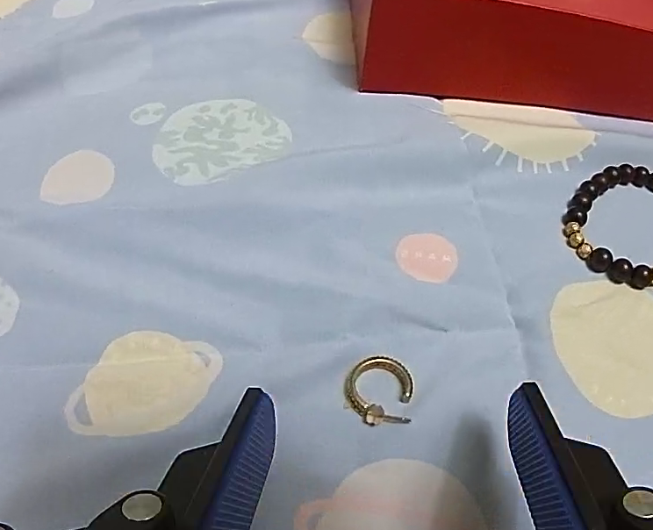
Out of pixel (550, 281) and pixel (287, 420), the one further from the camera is pixel (550, 281).
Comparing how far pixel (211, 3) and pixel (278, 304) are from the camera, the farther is pixel (211, 3).
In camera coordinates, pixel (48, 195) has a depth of 17.5 cm.
